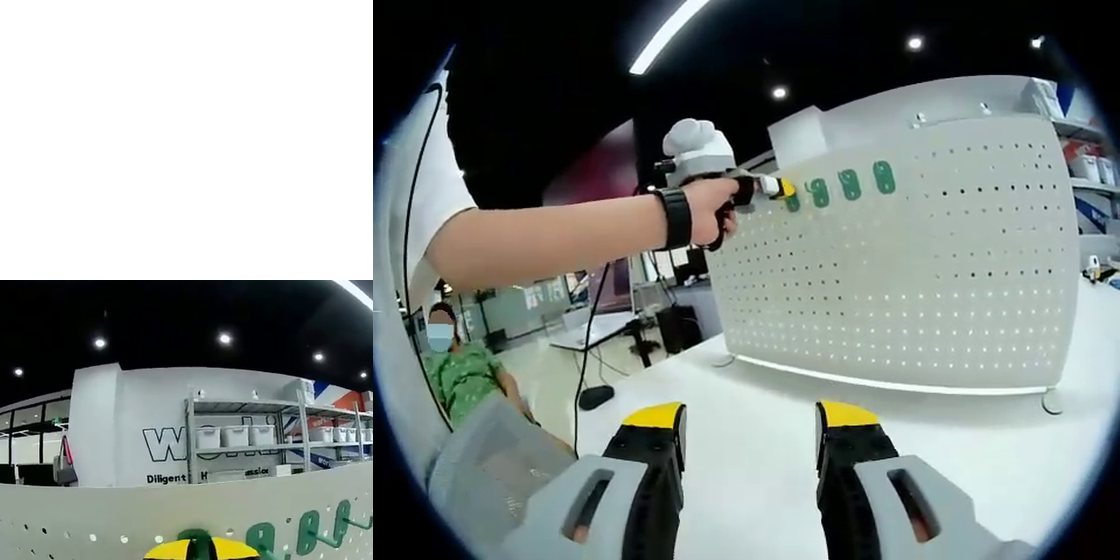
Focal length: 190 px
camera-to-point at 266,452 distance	9 ft
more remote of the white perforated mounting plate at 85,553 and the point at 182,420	the point at 182,420
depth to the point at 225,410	8 ft
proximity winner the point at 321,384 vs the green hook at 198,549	the green hook at 198,549
